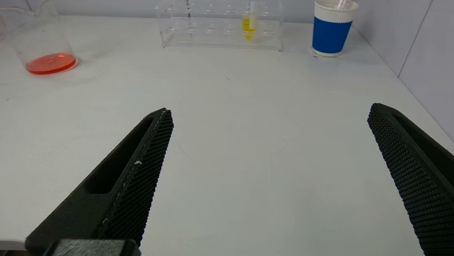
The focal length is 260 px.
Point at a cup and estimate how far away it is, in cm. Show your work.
Pixel: (333, 17)
Edges: (313, 26), (349, 28)
Size in the image = sqrt((349 - 313)^2 + (28 - 26)^2) = 36 px
Real size: about 6.3 cm
Depth = focal length * real size / size in the image = 260 * 6.3 / 36 = 45.5 cm
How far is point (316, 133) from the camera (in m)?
0.328
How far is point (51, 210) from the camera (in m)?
0.234
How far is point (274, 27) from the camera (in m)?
0.595
